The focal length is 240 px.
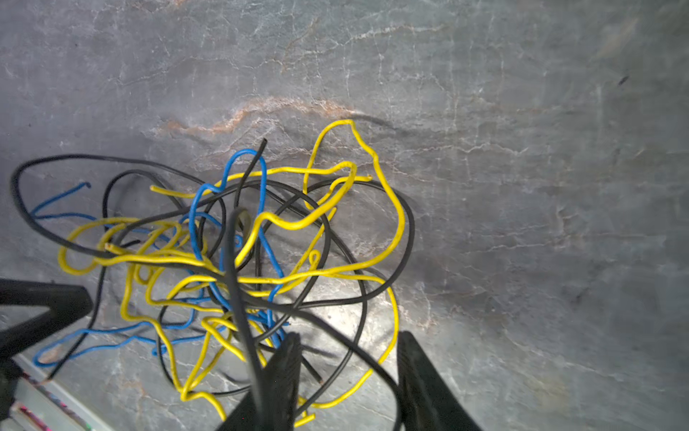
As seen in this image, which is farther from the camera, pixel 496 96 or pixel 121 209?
pixel 121 209

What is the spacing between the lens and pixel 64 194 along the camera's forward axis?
0.734 ft

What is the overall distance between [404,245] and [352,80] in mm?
109

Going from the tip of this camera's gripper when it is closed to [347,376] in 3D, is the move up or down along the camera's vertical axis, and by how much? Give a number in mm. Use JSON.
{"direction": "down", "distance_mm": 56}

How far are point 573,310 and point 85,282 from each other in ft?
1.22

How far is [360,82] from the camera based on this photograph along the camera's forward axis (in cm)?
16.3

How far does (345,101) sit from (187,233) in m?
0.15

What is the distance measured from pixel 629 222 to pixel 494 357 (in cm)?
10.0

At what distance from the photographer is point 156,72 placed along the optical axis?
0.20m

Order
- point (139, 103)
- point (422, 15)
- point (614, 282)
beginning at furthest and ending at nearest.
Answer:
point (139, 103), point (422, 15), point (614, 282)

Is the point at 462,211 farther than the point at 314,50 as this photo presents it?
No

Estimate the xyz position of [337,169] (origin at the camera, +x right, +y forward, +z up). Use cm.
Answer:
(-0.7, 16.3, 2.4)

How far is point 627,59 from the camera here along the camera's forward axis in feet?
0.43

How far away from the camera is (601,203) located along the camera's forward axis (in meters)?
0.13

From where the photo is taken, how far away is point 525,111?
141 mm

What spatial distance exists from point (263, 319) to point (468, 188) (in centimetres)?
15.9

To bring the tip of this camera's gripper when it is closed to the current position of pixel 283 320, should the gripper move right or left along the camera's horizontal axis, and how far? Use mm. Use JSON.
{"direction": "left", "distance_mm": 39}

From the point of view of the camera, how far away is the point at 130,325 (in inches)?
8.11

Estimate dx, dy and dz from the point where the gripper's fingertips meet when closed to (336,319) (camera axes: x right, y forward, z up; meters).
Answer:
(-0.007, 0.070, -0.021)

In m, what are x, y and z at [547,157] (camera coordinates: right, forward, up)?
(0.113, 0.138, 0.027)

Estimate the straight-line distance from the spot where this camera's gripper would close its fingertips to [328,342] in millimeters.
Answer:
80

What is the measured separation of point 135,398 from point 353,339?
0.20 meters

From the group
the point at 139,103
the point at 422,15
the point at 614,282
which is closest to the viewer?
the point at 614,282

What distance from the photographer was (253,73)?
18.3 cm

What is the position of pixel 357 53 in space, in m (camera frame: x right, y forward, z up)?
(0.006, 0.164, 0.097)

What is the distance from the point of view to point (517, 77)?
0.14 meters

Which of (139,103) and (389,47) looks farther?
(139,103)
